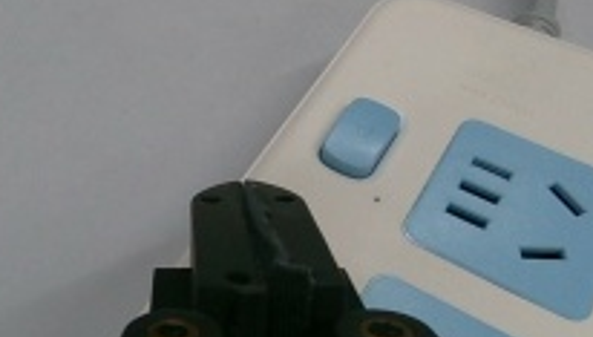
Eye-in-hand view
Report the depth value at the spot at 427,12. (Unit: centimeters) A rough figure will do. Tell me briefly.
Along the camera's viewing axis, the spot at 427,12 is 15 cm out.
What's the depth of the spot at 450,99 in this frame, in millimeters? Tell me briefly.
The distance from the camera to the spot at 450,99 is 138 mm.
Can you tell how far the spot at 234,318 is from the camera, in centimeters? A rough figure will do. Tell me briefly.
Relative to the camera, the spot at 234,318 sits at a depth of 8 cm.
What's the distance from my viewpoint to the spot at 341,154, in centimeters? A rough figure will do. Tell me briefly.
Along the camera's viewing axis, the spot at 341,154 is 13 cm out.
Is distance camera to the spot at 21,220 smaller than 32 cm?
yes
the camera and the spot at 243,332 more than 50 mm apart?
yes
